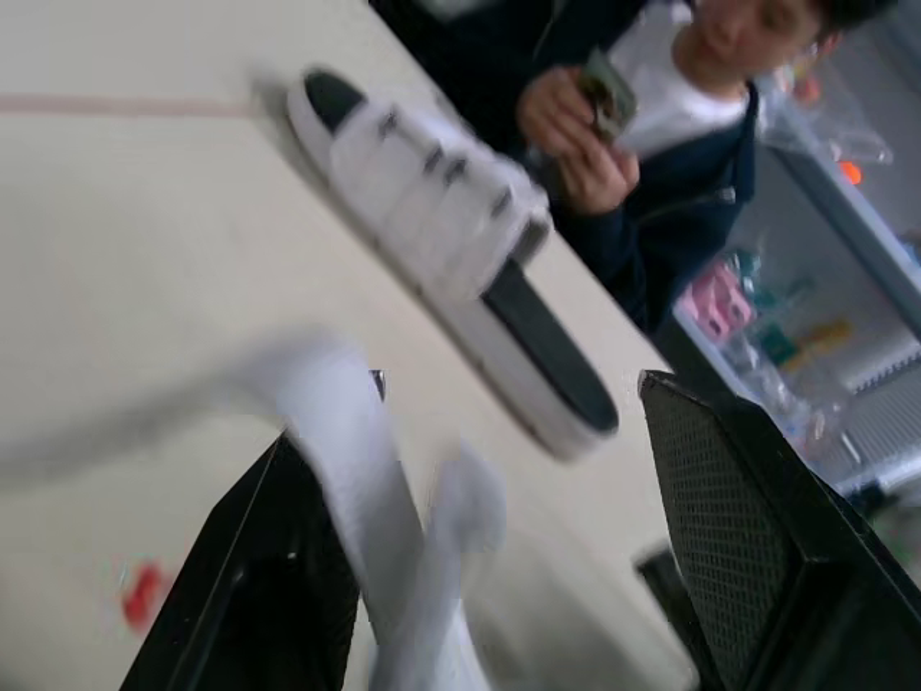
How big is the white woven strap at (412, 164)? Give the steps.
Physical size ≈ 10.7 cm
Edges: (361, 108), (503, 262)
Size in pixels = √((503 − 361)² + (262 − 108)²) = 209 px
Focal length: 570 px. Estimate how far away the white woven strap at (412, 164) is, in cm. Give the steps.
Distance = focal length × physical size ÷ size in pixels = 570 × 10.7 ÷ 209 = 29.2 cm
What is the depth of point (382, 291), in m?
0.281
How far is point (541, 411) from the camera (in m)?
0.303
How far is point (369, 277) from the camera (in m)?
0.280
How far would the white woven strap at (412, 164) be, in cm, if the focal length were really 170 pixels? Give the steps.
Distance = focal length × physical size ÷ size in pixels = 170 × 10.7 ÷ 209 = 8.7 cm
